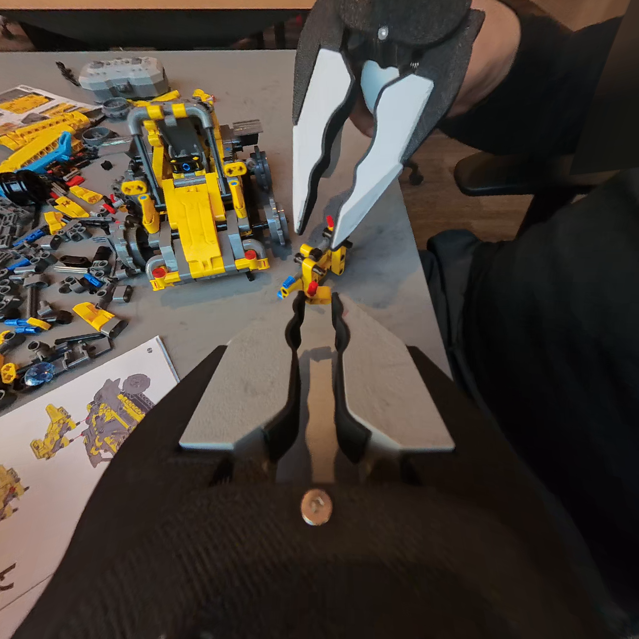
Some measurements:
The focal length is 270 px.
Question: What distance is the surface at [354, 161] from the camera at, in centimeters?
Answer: ~31.1 cm.

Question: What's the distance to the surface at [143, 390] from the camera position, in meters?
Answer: ~0.175 m.

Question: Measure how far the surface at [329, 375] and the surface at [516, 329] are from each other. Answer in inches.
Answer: ~6.6 in.

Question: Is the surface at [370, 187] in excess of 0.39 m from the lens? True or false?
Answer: False.

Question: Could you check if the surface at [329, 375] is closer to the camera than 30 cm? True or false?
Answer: True.

